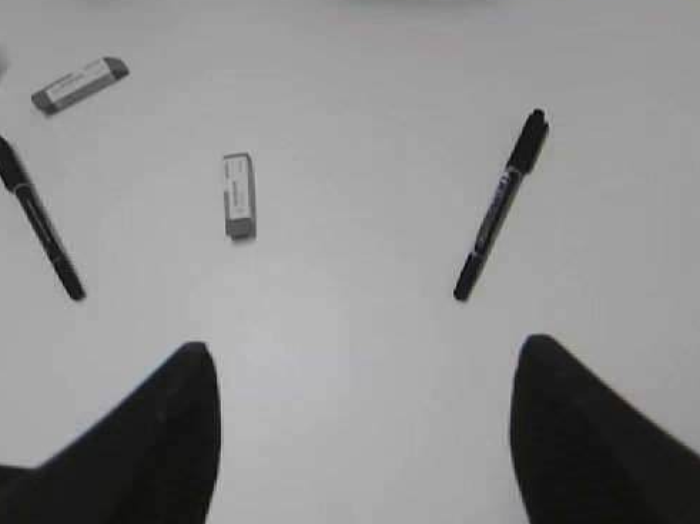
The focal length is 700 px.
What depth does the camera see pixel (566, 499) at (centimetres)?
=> Roughly 9.5 centimetres.
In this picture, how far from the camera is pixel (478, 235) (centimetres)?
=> Roughly 39.6 centimetres.
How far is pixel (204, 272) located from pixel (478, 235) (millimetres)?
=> Roughly 160 millimetres.
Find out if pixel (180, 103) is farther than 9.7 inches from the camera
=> Yep.
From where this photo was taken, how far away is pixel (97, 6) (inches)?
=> Roughly 20.3 inches.
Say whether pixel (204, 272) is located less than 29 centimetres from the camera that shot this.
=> Nope.
